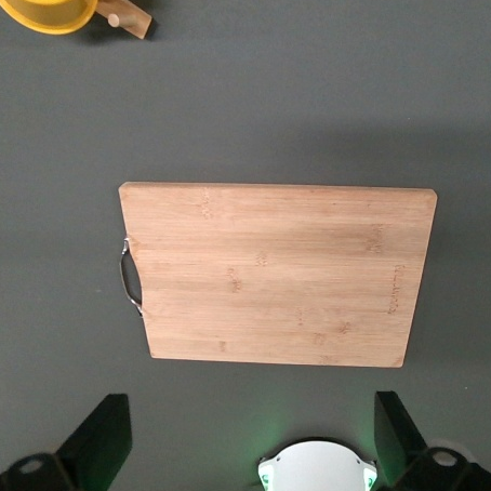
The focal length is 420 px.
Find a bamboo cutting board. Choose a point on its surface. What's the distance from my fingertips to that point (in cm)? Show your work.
Where the fingertips would meet: at (253, 419), depth ≈ 16.4 cm
Bamboo cutting board: at (296, 275), depth ≈ 47.9 cm
Forward = object depth - fingertip depth = 47.9 - 16.4 = 31.5 cm
Right of the fingertips ≈ 2.9 cm
Down from the fingertips ≈ -4.6 cm
Straight-line distance = sqrt(forward^2 + right^2 + down^2) = sqrt(31.5^2 + 2.9^2 + (-4.6)^2) = 32.0 cm
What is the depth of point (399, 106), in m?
0.398
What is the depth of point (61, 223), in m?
0.474
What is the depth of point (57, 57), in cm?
39.0
